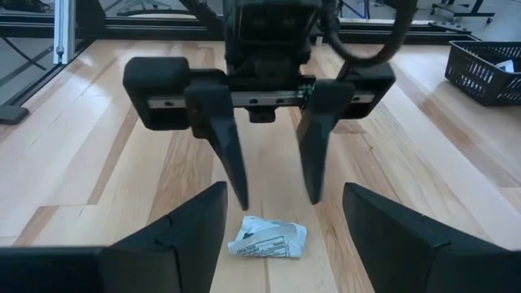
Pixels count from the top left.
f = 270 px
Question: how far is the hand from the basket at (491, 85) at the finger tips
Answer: 37 cm.

